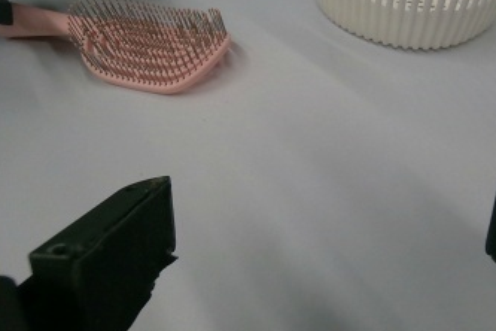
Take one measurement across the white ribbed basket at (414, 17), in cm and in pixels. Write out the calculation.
Physical size ≈ 11.7 cm
Edges: (329, 16), (495, 16)
Size in the image = 495 - 329 = 166 px
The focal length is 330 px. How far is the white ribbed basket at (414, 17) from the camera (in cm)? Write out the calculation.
Depth = focal length · physical size / size in the image = 330 · 11.7 / 166 = 23.3 cm
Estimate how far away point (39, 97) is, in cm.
24.3
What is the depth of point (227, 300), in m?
0.15
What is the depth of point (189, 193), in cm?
18.1
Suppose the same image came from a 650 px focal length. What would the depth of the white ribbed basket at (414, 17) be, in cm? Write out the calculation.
Depth = focal length · physical size / size in the image = 650 · 11.7 / 166 = 45.8 cm
